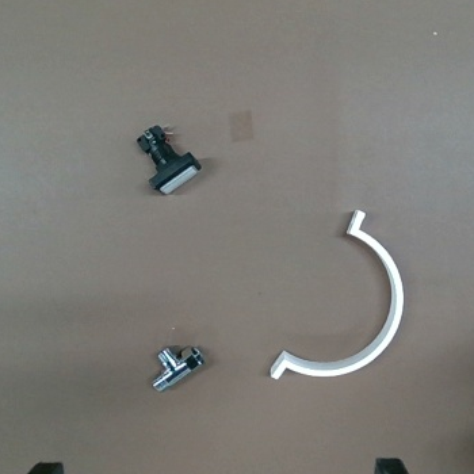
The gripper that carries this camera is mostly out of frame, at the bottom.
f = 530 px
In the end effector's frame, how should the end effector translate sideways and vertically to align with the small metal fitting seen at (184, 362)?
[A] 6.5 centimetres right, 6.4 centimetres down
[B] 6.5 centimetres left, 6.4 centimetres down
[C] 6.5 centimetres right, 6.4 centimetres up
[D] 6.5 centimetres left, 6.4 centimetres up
[B] 6.5 centimetres left, 6.4 centimetres down

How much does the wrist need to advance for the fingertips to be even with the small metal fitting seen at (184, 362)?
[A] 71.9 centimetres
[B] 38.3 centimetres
[B] 38.3 centimetres

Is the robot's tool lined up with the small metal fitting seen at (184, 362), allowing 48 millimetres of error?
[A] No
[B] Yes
[A] No

